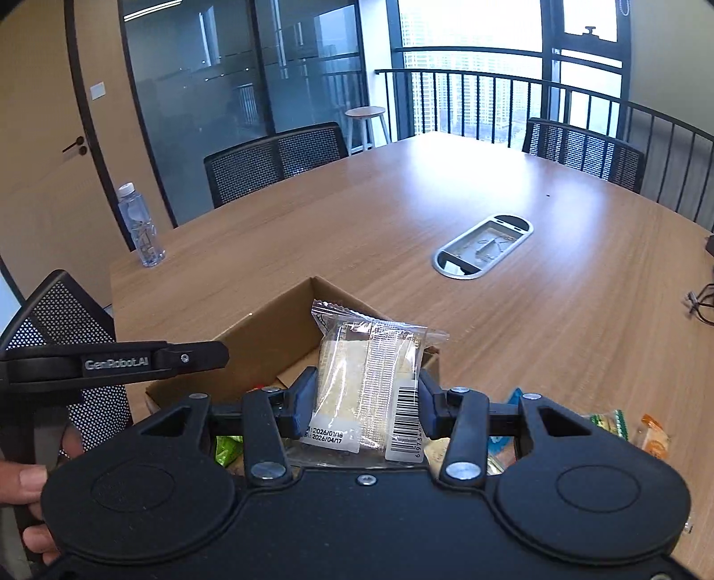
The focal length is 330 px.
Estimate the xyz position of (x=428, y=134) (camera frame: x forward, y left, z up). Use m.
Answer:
(1.124, -0.232, 0.605)

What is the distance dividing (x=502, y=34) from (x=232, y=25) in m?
1.645

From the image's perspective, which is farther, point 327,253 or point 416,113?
point 416,113

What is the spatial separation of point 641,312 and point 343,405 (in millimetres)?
486

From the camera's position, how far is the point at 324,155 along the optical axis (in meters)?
0.993

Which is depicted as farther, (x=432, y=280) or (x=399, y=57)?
(x=399, y=57)

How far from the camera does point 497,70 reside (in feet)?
5.295

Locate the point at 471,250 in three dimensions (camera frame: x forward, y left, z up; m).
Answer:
(0.525, -0.172, 0.076)

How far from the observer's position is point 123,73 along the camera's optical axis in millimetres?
1121

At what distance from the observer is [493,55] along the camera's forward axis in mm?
1572

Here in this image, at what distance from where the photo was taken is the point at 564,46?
3.990ft

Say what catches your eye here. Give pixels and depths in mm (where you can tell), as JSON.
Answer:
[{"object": "water bottle", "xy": [140, 227]}, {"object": "silver cable hatch", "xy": [483, 246]}, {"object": "open cardboard box", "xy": [267, 335], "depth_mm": 314}, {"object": "green-and-white packet", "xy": [612, 422], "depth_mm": 248}, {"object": "clear packet", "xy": [370, 370]}]

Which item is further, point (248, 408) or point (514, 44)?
point (514, 44)

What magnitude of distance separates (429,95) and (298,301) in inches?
85.61

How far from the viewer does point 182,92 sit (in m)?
1.446

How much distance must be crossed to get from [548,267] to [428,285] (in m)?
0.204

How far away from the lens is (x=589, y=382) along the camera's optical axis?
1.015 ft

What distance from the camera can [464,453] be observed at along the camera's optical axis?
0.063 metres
